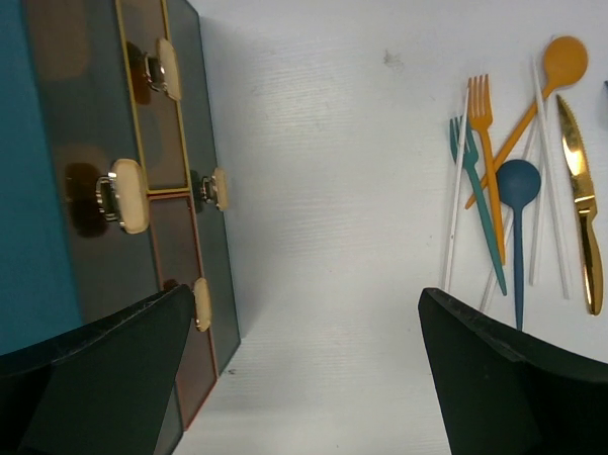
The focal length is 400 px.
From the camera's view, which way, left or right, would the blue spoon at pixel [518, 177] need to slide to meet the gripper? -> left
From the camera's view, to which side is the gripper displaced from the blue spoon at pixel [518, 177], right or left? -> left
